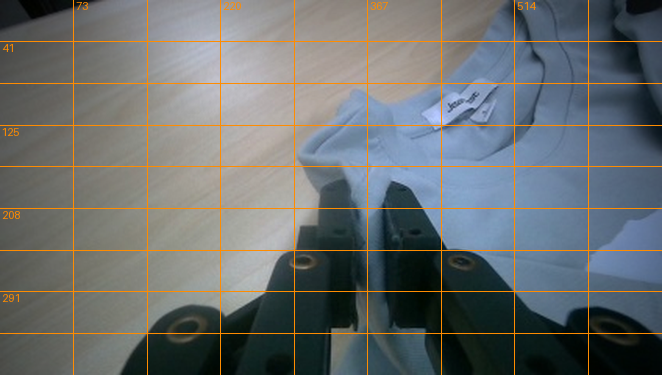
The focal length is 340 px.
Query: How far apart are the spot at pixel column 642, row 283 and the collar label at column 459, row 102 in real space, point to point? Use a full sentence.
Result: A straight line from the spot at pixel column 642, row 283 to the collar label at column 459, row 102 would be 0.128 m long.
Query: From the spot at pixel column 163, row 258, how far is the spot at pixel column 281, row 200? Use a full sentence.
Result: As the crow flies, the spot at pixel column 163, row 258 to the spot at pixel column 281, row 200 is 0.062 m.
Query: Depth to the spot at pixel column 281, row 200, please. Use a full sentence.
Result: In this image, the depth of the spot at pixel column 281, row 200 is roughly 0.177 m.
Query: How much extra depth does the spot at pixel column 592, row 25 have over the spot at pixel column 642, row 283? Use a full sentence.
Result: Depth-wise, the spot at pixel column 592, row 25 exceeds the spot at pixel column 642, row 283 by 0.081 m.
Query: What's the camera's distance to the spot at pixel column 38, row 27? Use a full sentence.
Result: In camera coordinates, the spot at pixel column 38, row 27 has a depth of 0.226 m.
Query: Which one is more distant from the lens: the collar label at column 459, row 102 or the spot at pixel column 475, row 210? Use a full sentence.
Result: Seen from the camera, of the collar label at column 459, row 102 and the spot at pixel column 475, row 210 the further one is the collar label at column 459, row 102.
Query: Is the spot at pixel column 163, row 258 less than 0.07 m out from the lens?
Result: no
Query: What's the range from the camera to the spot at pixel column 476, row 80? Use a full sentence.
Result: The spot at pixel column 476, row 80 lies at roughly 0.223 m from the camera.
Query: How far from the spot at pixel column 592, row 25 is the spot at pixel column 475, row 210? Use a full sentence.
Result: Taking depth into account, the spot at pixel column 475, row 210 and the spot at pixel column 592, row 25 are 0.172 m apart.
